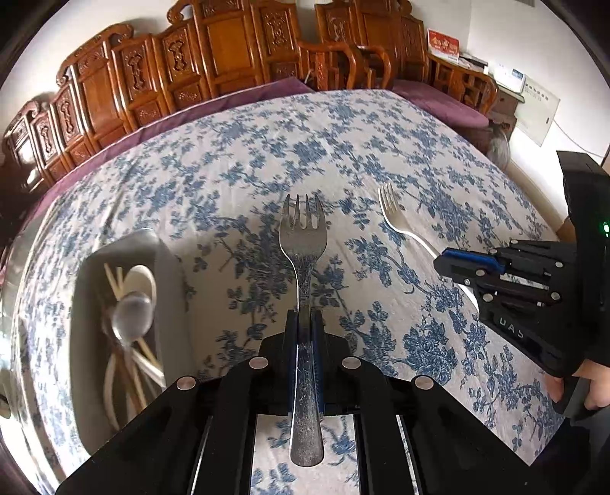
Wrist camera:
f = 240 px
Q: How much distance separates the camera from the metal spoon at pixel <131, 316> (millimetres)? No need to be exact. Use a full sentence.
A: The metal spoon at pixel <131, 316> has a depth from the camera of 164 millimetres.
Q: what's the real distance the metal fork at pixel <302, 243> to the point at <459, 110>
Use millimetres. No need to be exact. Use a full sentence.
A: The distance of the metal fork at pixel <302, 243> from the point at <459, 110> is about 1083 millimetres.
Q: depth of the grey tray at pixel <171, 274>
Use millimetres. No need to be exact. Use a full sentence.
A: From where the picture was taken, the grey tray at pixel <171, 274> is about 188 millimetres away.
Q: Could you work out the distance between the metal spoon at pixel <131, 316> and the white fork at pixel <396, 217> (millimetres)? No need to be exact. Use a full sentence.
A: Between the metal spoon at pixel <131, 316> and the white fork at pixel <396, 217>, the distance is 283 millimetres.
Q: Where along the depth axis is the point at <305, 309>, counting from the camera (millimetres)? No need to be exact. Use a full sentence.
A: Along the camera's viewing axis, the point at <305, 309> is 123 millimetres out.
